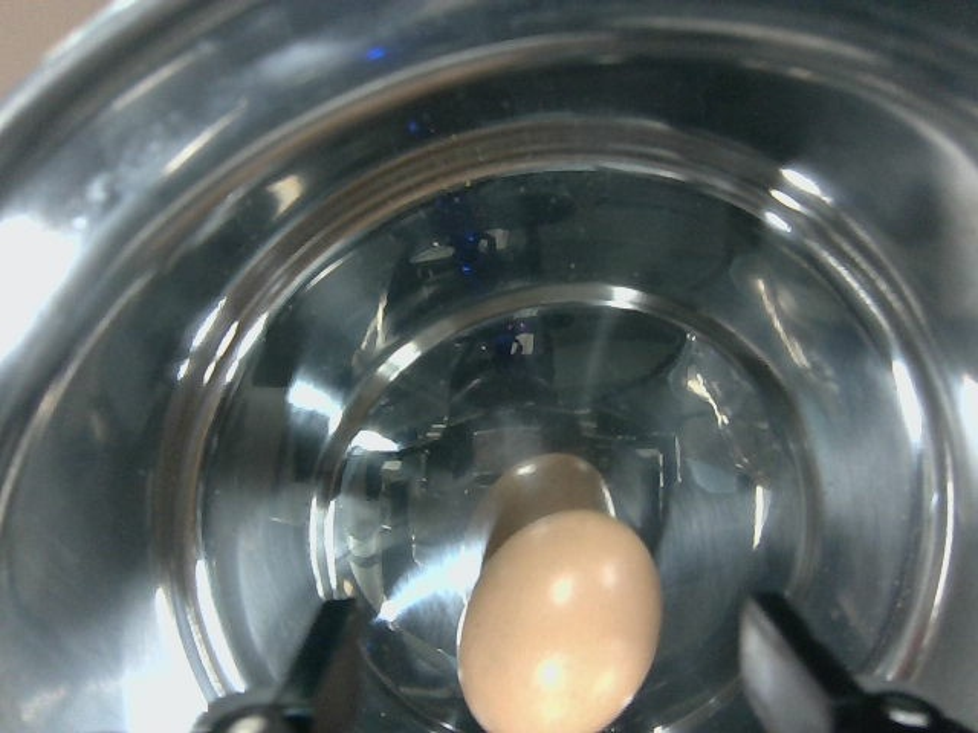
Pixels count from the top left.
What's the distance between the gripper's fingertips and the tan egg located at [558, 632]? 0.6in
